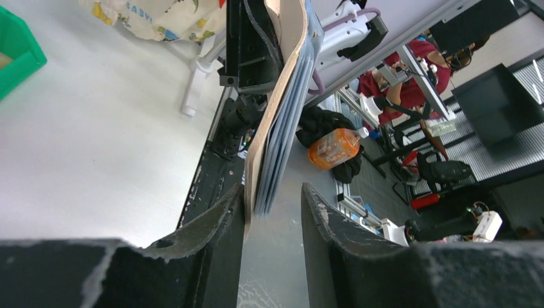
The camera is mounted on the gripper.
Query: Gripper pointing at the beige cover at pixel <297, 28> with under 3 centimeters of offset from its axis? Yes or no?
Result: No
